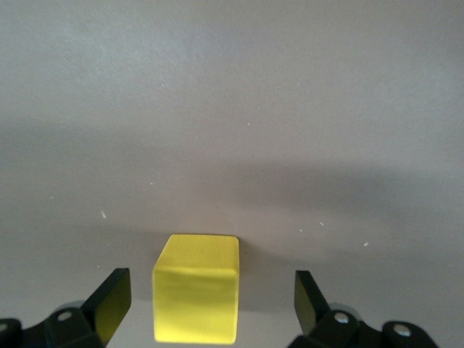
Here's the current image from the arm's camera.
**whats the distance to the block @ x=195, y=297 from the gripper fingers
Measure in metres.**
0.016 m

